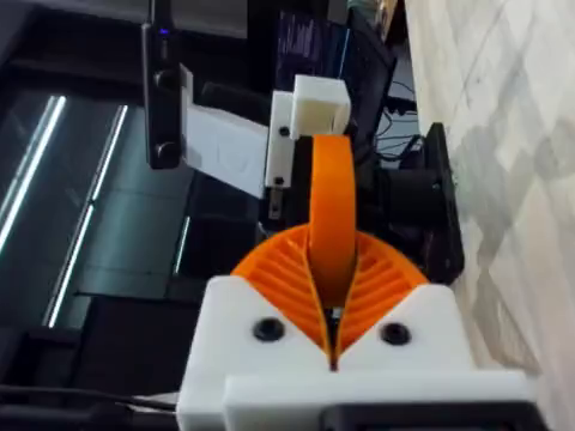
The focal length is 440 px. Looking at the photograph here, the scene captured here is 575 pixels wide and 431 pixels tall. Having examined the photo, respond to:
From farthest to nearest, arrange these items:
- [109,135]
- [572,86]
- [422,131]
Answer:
[109,135], [422,131], [572,86]

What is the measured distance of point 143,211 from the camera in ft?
10.263

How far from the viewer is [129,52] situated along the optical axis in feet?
10.817

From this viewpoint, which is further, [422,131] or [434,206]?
[422,131]

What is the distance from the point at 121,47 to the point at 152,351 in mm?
2440

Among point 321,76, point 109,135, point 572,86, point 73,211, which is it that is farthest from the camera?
point 109,135

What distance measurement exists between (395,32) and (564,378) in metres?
1.267

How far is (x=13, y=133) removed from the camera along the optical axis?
9.877ft

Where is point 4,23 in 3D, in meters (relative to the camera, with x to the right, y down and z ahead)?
(-1.885, -1.289, 3.063)

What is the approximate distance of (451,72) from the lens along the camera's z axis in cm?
50.6

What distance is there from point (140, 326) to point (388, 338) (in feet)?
6.095

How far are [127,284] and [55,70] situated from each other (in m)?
1.566

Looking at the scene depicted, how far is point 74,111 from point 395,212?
331.9 cm

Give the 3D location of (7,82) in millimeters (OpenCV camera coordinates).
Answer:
(-1925, -927, 3173)

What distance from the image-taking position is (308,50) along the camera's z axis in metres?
1.157

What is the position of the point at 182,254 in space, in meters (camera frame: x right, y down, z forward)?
(-0.707, 0.264, 3.053)

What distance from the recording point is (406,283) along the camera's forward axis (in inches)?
6.30

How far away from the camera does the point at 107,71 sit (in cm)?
318.7

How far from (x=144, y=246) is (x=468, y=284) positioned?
287.1 centimetres

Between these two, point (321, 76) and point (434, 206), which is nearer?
point (434, 206)

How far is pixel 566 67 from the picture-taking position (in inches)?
11.18

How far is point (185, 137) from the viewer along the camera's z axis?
1.293 ft

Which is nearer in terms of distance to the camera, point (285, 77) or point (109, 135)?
point (285, 77)
